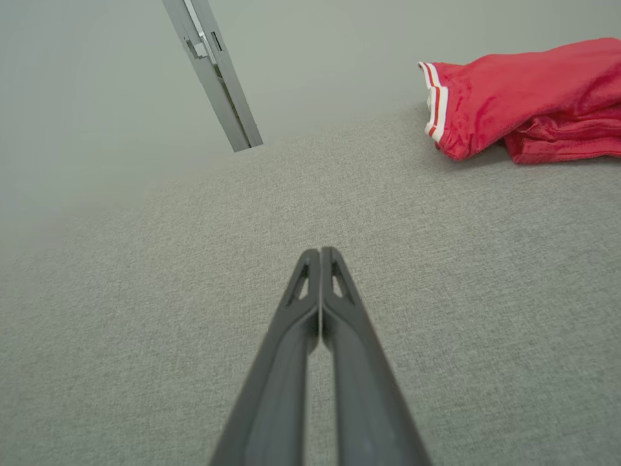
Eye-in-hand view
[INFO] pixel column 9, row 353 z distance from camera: 25.9 centimetres
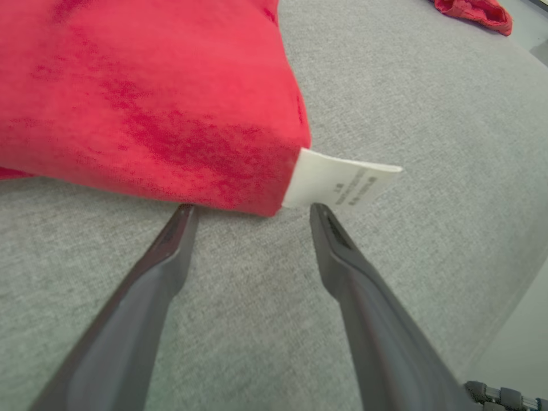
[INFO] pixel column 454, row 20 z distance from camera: 33.2 centimetres
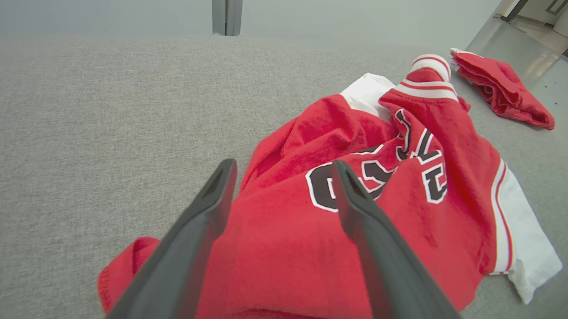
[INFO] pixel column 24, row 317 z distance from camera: 11.4 centimetres
